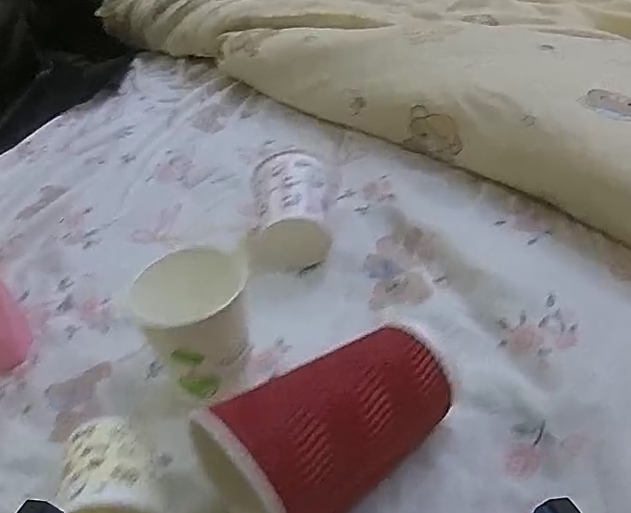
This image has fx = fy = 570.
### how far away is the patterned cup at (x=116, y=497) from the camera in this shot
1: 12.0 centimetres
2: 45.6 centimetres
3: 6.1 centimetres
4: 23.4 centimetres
4

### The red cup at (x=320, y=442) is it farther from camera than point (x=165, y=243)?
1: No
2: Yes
1

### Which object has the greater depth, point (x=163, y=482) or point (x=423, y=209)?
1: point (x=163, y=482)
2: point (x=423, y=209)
2

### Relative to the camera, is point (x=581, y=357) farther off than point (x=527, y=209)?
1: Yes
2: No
2

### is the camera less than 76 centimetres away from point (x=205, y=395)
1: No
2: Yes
2

